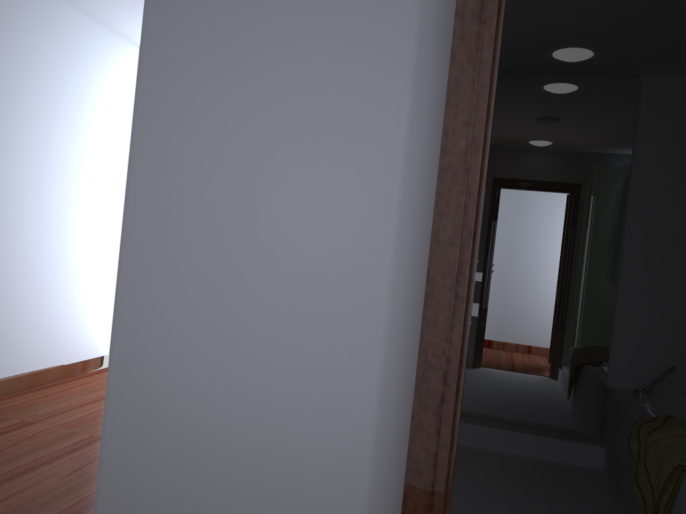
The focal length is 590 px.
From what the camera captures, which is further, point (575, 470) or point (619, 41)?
point (575, 470)

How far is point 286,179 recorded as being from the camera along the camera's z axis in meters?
1.30

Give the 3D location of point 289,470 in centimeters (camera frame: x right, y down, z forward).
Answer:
(-12, 47, 129)

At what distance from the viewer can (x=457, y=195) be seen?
1.16 m

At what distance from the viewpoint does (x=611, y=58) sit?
3.32 metres

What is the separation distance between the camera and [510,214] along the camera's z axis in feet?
12.2

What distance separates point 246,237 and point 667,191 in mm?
3075

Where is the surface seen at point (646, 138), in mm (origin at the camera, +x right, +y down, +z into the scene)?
(1811, -705, 3541)

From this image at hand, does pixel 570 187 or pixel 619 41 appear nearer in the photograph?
pixel 619 41

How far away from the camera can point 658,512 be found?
2.25 meters

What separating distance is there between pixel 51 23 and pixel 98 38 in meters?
0.44

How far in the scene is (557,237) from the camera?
3641 mm

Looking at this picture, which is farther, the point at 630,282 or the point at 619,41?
the point at 630,282

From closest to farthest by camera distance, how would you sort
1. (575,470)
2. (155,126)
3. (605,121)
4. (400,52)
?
(400,52) < (155,126) < (575,470) < (605,121)

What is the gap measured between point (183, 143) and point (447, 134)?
608 millimetres

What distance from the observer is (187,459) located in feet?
4.45

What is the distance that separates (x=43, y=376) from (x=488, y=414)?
2.89 metres

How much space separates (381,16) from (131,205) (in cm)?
71

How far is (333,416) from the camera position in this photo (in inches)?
50.0

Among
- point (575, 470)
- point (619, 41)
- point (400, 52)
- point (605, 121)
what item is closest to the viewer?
point (400, 52)

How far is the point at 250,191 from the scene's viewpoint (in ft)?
4.34

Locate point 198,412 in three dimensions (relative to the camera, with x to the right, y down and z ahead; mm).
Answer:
(-328, 354, 1350)

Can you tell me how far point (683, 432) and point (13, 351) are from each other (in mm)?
3627
